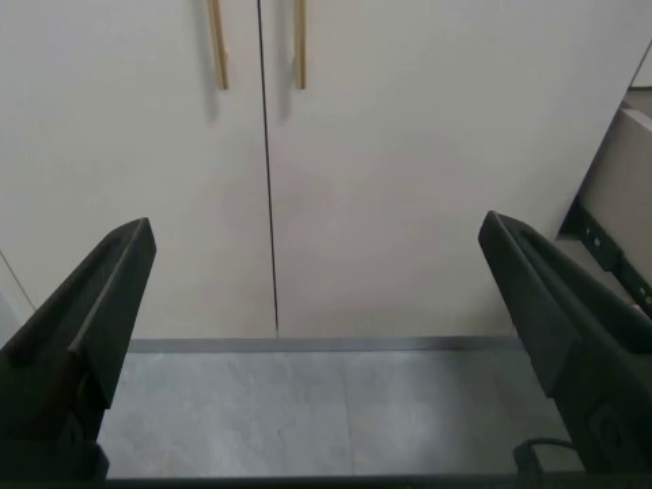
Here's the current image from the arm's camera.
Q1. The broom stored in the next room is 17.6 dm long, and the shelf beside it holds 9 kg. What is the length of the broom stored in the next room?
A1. The broom is 17.6 dm long.

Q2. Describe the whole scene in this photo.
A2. Two dark gripper fingers frame a view of pale cabinet doors with gold-coloured bar handles. Below the doors is a grey floor, and at the right edge there is a pale panel with a dark metal rail along it.

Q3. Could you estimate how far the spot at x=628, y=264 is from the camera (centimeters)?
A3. I'd say 55.6 centimeters.

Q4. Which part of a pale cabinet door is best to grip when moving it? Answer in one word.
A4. Handle

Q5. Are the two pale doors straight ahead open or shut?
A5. The two pale doors are shut.

